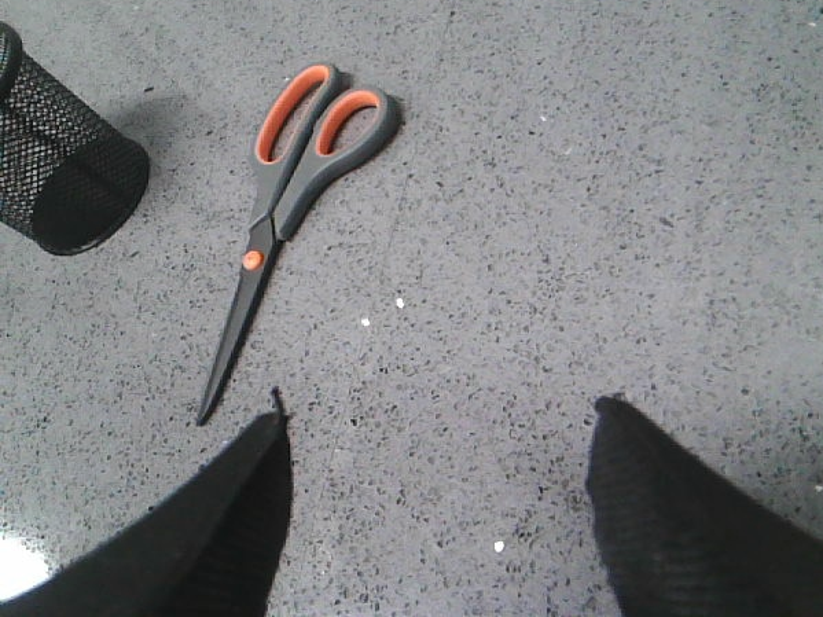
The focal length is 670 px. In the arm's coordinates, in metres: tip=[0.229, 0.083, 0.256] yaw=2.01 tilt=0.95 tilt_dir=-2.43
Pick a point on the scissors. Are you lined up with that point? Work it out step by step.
Scissors: at (291, 177)
Spot straight below the gripper: (598, 558)
Error right in the picture ≈ -0.125 m
Error up in the picture ≈ 0.189 m
Picture right, in the arm's axes = (cos(yaw), sin(yaw)) = (cos(2.01), sin(2.01)) = (-0.425, 0.905)
Picture up, in the arm's axes = (-sin(yaw), cos(yaw)) = (-0.905, -0.425)
Move = error right × picture right + error up × picture up = -0.125 × (-0.425, 0.905) + 0.189 × (-0.905, -0.425) = (-0.118, -0.193) m
Target = tip + move = (0.229, 0.083) + (-0.118, -0.193) = (0.111, -0.110) m
Length of the move = √((-0.118)² + (-0.193)²) = 0.226 m
Lined up (within 0.02 m)? 0.226 ≥ 0.02, so no
